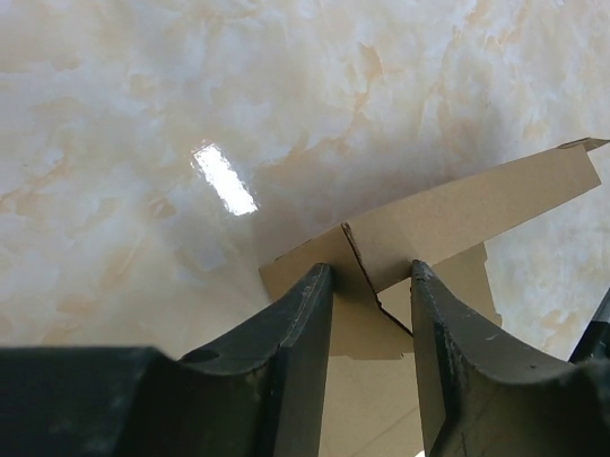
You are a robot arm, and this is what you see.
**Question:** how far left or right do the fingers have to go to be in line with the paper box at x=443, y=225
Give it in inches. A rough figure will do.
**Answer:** right by 1

